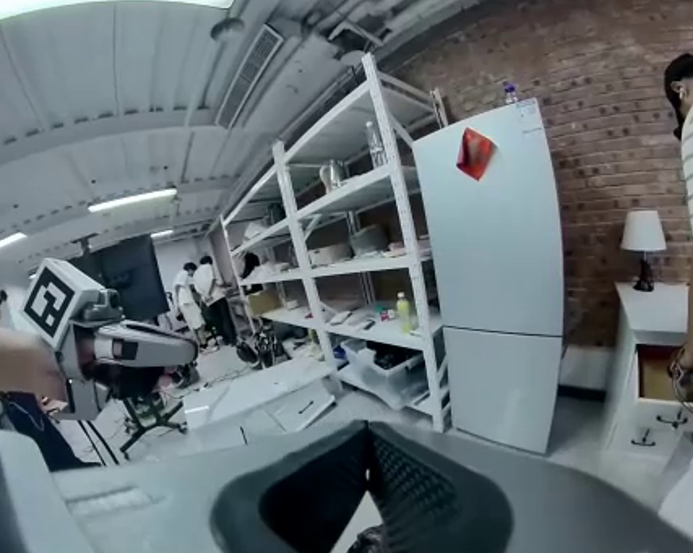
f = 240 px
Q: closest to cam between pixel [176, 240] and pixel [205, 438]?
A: Pixel [205, 438]
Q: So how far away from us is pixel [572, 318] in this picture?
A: Approximately 1.07 meters
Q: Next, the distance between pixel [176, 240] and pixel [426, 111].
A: Approximately 6.04 meters
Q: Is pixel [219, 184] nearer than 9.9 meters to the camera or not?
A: Yep
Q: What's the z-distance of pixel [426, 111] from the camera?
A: Approximately 1.36 meters
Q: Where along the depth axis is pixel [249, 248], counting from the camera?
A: Approximately 2.96 meters
